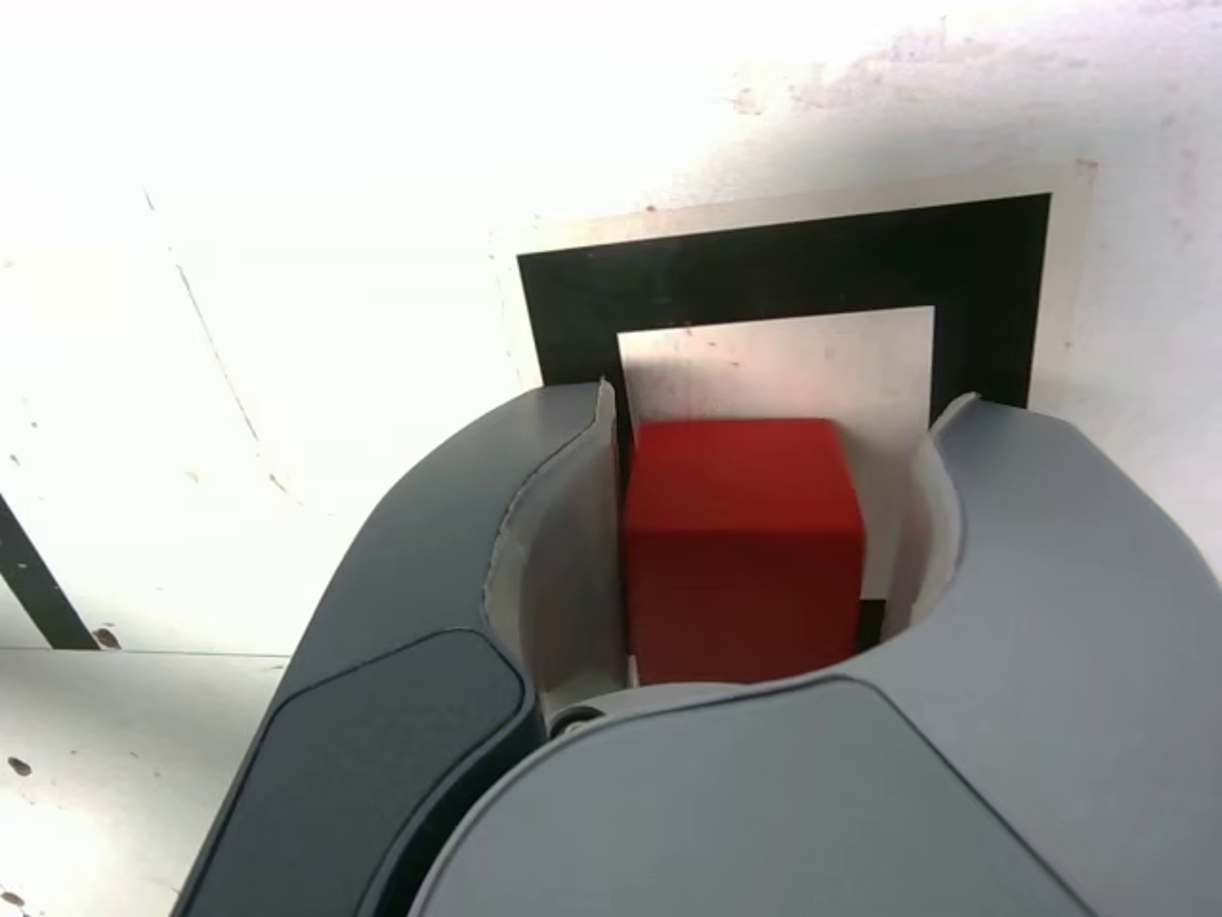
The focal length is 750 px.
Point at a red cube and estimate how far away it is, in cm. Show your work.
Pixel: (745, 526)
Edge pixels: (627, 552), (863, 552)
Size in pixels = 863 - 627 = 236 px
True size ≈ 3.8 cm
Depth = focal length × true size / size in pixels = 750 × 3.8 / 236 = 12.1 cm
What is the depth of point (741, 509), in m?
0.126
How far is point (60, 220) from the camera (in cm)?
16.6
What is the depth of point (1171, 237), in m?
0.127
